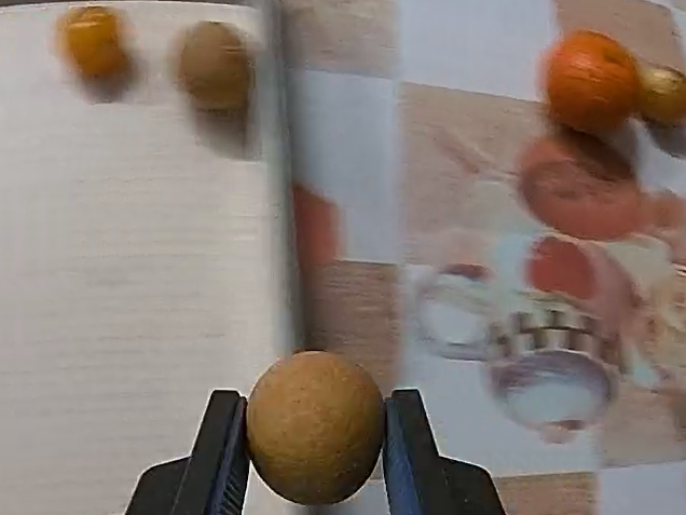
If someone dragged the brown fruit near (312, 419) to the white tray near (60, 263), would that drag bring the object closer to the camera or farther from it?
farther
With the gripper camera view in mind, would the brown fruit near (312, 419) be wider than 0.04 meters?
no
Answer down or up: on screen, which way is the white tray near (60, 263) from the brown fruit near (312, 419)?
up
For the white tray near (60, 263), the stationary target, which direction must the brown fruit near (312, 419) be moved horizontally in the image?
left
